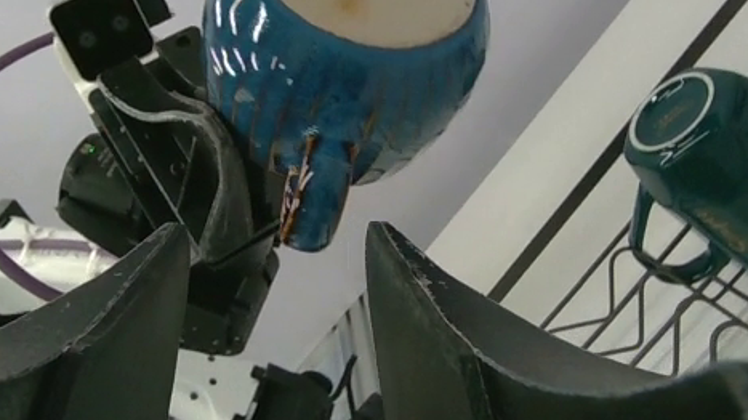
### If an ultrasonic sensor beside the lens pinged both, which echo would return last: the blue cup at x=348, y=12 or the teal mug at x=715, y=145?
the teal mug

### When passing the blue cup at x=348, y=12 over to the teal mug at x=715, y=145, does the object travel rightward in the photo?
yes

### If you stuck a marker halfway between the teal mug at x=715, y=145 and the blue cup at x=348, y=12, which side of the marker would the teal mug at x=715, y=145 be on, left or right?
right

